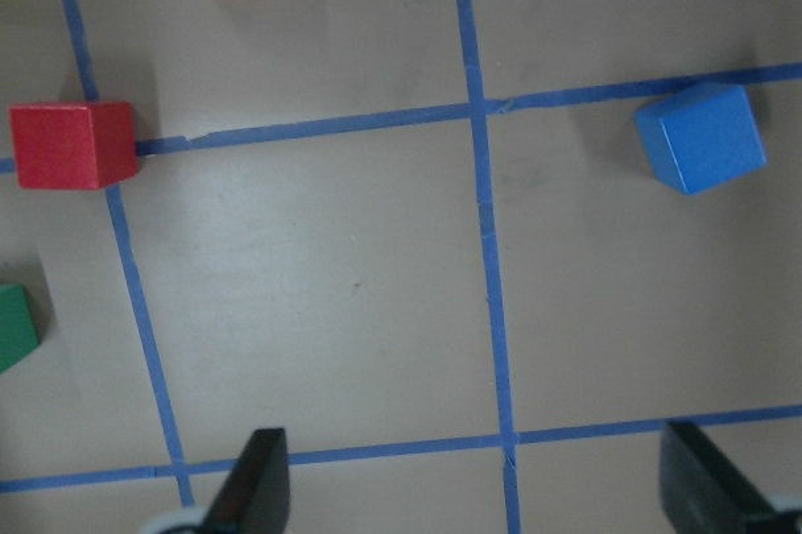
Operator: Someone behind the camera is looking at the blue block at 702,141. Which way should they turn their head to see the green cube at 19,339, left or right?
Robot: left
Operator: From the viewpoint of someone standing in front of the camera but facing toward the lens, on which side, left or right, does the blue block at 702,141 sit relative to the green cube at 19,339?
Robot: left
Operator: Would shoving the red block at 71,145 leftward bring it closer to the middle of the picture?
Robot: no
